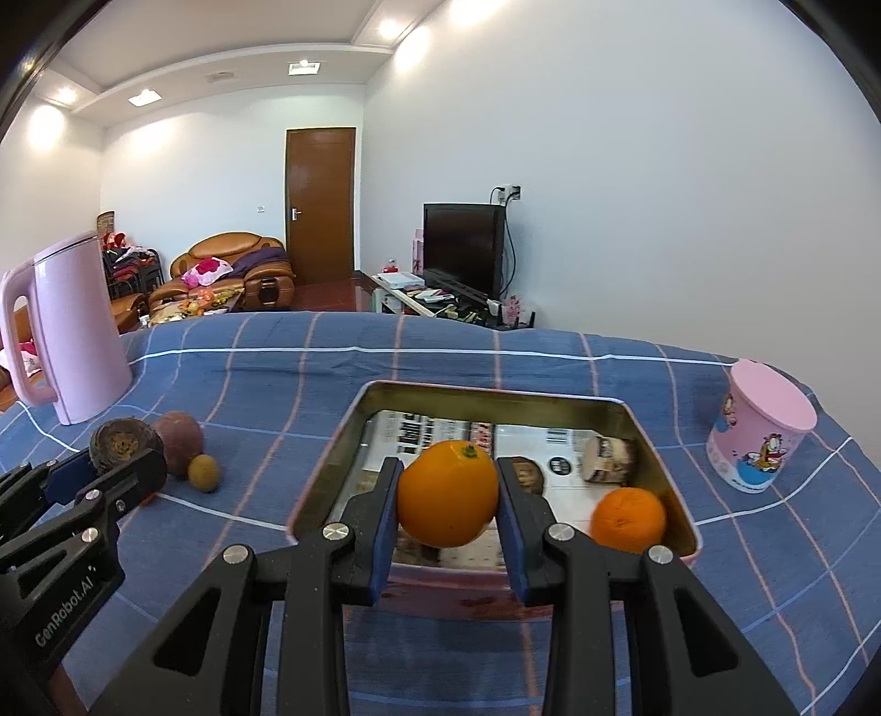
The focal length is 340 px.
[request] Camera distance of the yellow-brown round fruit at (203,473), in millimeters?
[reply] 188 millimetres from the camera.
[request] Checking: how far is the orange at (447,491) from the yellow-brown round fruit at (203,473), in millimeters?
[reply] It comes to 198 millimetres.
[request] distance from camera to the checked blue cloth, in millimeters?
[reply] Close to 301 millimetres.
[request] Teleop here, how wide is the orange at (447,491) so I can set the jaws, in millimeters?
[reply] Something like 30 millimetres.
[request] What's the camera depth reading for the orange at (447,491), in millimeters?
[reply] That's 93 millimetres.
